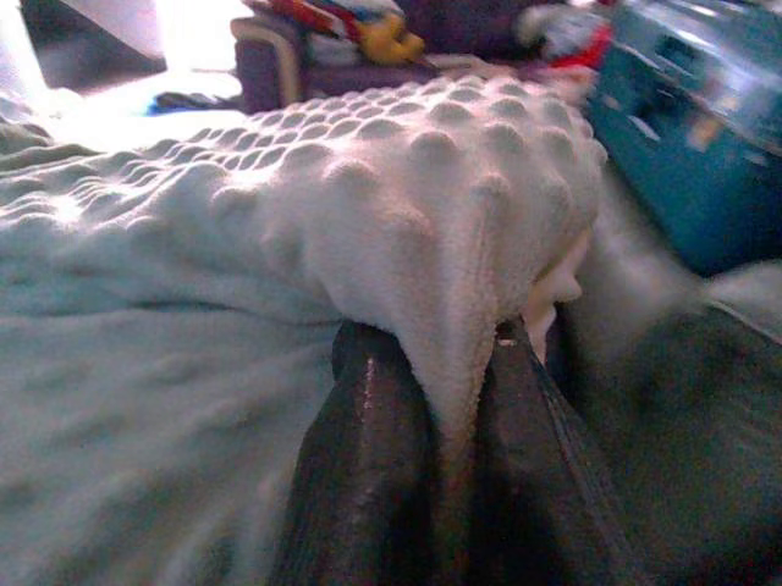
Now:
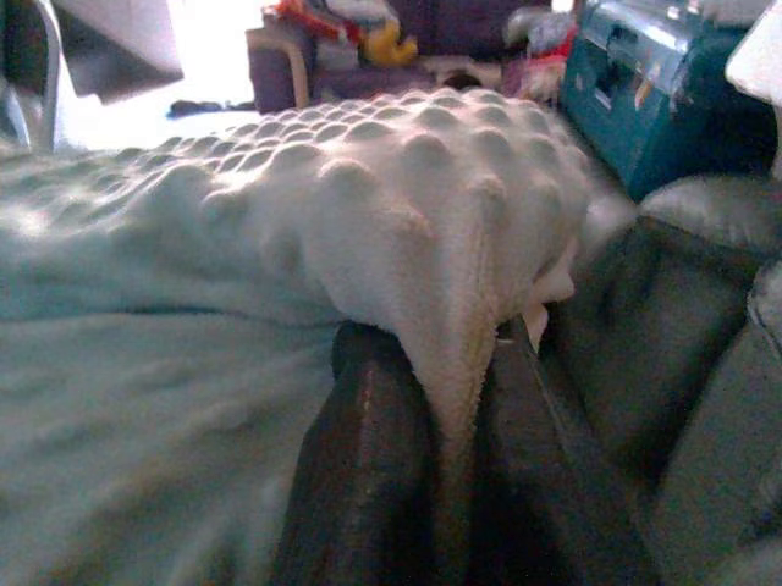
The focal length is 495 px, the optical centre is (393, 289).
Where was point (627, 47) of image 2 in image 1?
[684, 65]
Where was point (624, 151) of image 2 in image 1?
[676, 199]
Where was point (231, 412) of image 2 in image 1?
moved
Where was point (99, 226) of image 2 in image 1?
moved
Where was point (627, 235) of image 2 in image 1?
[683, 316]
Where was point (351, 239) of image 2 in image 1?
moved
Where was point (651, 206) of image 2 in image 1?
[724, 290]
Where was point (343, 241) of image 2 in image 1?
moved
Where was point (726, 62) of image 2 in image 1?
out of view
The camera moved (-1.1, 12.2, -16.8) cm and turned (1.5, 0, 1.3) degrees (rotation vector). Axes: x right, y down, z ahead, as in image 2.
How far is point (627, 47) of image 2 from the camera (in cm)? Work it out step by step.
Same point in image 1: (684, 65)
Lens distortion: small
With the camera's turn undone = (684, 65) rotated by (-1.5, 0, -1.3) degrees = (676, 74)
Parallax in x = 676 − 627 = 49 px
Pixels from centre = 676 − 393 = 283 px
Depth = (focal length × move right − pixels from centre × move ahead) / parallax = (495 × (-1.1) − 283 × (-16.8)) / 49 = (-544.5 − (-4754.4)) / 49 = 4209.9 / 49 = 85.9 cm
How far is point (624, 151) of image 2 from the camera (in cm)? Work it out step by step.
Same point in image 1: (676, 199)
Lens distortion: small
With the camera's turn undone = (676, 199) rotated by (-1.5, 0, -1.3) degrees = (673, 206)
Parallax in y = 206 − 151 = 55 px
Pixels from centre = 206 − 289 = -83 px
Depth = (focal length × move down − pixels from centre × move ahead) / parallax = (495 × 12.2 − (-83) × (-16.8)) / 55 = (6039 − 1394.4) / 55 = 4644.6 / 55 = 84.4 cm
